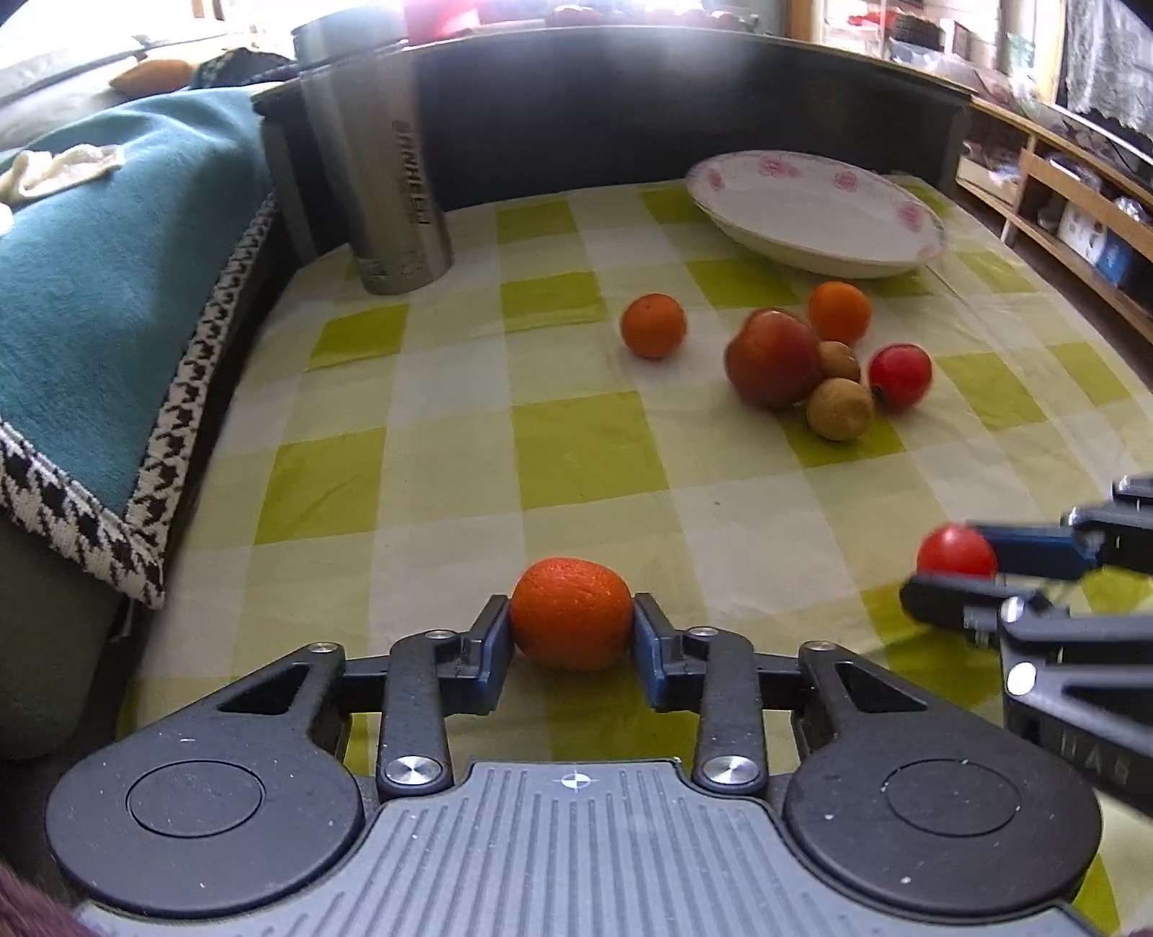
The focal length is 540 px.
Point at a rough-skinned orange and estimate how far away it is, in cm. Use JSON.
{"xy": [571, 611], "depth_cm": 13.9}
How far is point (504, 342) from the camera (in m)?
0.264
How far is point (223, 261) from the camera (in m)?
0.264
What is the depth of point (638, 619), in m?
0.136
